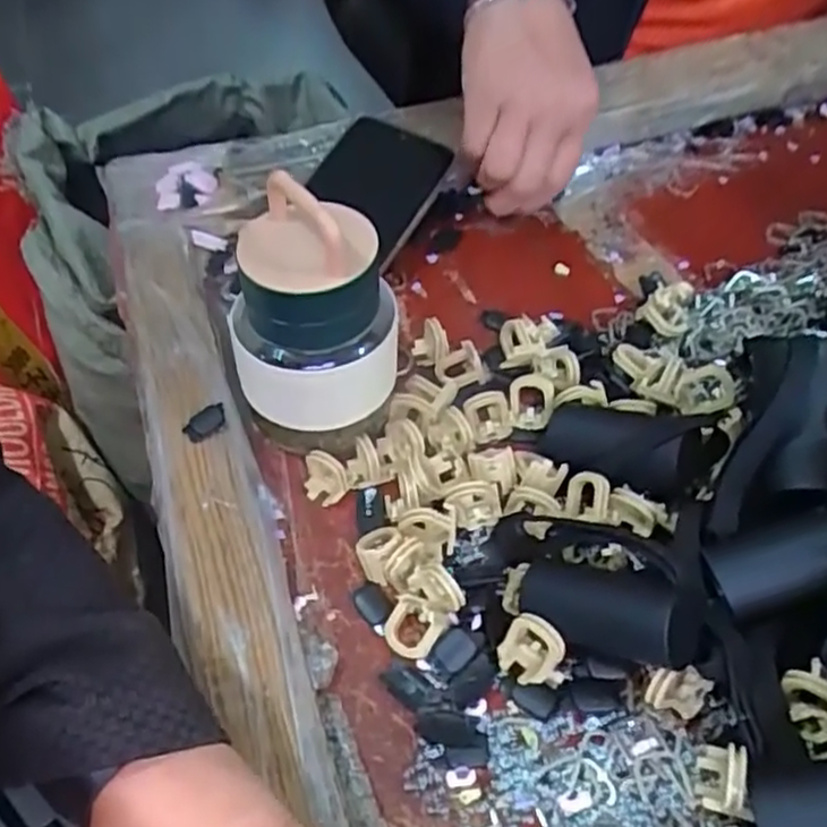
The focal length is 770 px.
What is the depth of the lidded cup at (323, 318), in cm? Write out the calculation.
Opposite edges: (284, 171), (283, 428)
Actual span ≈ 11.7 cm
Apparent span = √((284 − 283)² + (428 − 171)²) = 257 px
Depth = focal length × actual span / apparent span = 770 × 11.7 / 257 = 35.1 cm
